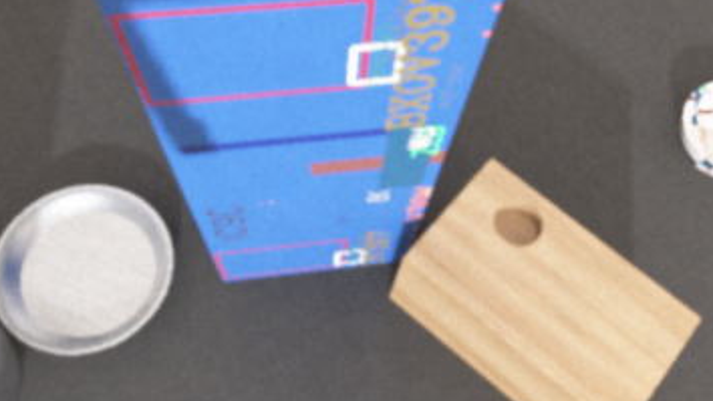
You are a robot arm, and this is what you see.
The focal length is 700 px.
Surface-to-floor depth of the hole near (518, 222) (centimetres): 1 centimetre
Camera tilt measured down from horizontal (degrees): 67°
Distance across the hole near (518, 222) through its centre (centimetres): 2 centimetres
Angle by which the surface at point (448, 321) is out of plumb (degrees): 0°
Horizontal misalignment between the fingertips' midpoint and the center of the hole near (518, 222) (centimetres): 13 centimetres
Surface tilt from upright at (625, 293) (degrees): 90°
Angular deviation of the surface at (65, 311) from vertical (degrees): 90°
